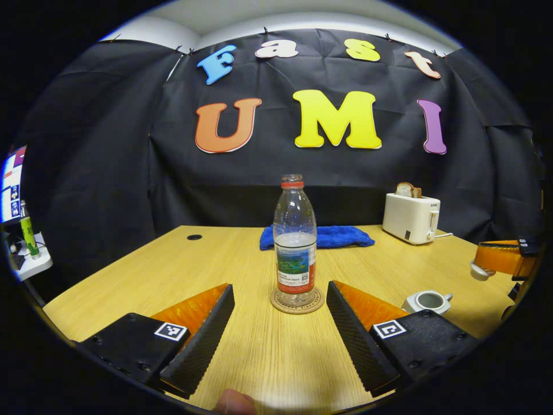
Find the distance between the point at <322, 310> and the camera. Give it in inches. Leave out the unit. 9
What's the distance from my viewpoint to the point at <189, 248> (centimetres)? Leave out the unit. 49
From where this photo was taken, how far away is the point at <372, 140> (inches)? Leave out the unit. 24
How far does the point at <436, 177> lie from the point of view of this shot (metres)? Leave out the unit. 0.57
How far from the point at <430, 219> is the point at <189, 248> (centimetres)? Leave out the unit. 74
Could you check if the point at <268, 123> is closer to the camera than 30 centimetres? No
